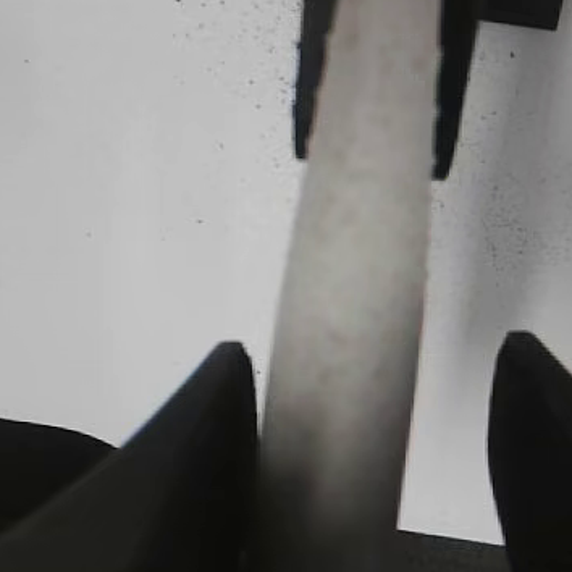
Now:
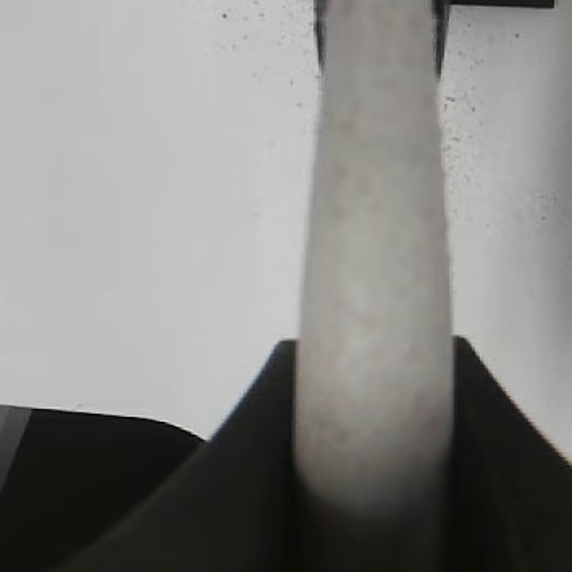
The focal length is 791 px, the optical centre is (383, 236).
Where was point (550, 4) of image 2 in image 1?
[551, 28]
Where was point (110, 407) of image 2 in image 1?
[17, 413]
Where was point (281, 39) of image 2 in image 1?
[243, 33]
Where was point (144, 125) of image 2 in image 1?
[74, 112]
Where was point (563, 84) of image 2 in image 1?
[554, 116]
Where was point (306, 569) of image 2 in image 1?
on the gripper
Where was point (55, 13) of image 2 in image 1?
out of view
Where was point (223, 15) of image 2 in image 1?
out of view
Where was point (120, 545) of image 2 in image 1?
on the gripper
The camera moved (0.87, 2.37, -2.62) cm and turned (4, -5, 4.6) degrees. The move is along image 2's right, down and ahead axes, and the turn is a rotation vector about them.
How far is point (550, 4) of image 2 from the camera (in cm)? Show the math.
In image 1: (551, 28)
Lens distortion: small
Corrected for the turn = (551, 28) rotated by (-4, 5, -4.6) degrees = (606, 67)
Shift in y = 67 - 4 = 63 px
Pixels from centre = 67 - 236 = -169 px
Depth = (focal length · move down - pixels from centre · move ahead) / shift = (791 · 2.37 - (-169) · (-2.62)) / 63 = (1874.67 - 442.78) / 63 = 1431.89 / 63 = 22.7 cm
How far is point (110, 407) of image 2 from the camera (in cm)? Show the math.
In image 1: (17, 413)
Lens distortion: small
Corrected for the turn = (17, 413) rotated by (-4, 5, -4.6) degrees = (109, 491)
Shift in y = 491 - 407 = 84 px
Pixels from centre = 491 - 236 = 255 px
Depth = (focal length · move down - pixels from centre · move ahead) / shift = (791 · 2.37 - 255 · (-2.62)) / 84 = (1874.67 - (-668.1)) / 84 = 2542.77 / 84 = 30.3 cm
